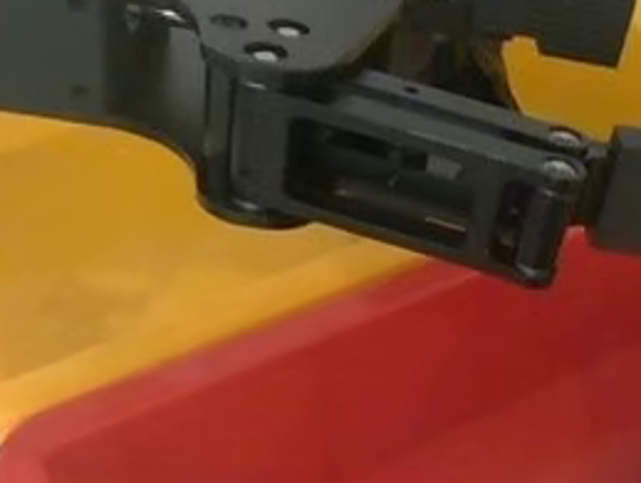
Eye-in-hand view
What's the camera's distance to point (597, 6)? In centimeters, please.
20.2
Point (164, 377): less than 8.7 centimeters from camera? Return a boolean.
False
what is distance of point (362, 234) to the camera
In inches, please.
5.7
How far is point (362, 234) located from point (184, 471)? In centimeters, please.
10.8
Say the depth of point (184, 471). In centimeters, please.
23.1
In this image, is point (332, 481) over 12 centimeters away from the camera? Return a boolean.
True
